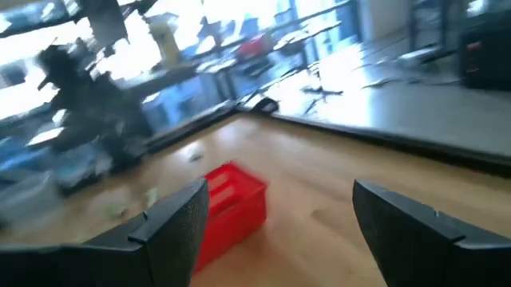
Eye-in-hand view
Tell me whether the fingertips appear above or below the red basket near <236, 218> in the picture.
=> above
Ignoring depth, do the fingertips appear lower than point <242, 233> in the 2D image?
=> no
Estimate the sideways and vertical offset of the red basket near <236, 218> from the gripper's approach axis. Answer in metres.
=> left by 0.036, then down by 0.138
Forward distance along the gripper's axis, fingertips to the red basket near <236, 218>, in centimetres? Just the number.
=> 16.6
